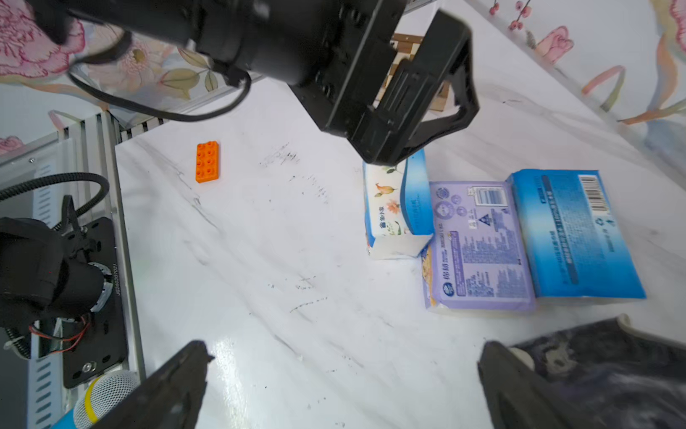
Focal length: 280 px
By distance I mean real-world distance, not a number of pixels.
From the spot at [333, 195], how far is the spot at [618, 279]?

Around 32.1 cm.

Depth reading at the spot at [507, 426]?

Around 8.7 cm.

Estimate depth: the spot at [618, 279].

Around 27.5 cm.

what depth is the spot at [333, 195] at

Around 40.8 cm.

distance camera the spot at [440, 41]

Around 12.2 cm.

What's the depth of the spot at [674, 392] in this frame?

Around 20.6 cm.

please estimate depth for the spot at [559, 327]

Around 32.4 cm.

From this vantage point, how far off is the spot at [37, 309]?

Around 29.2 cm.

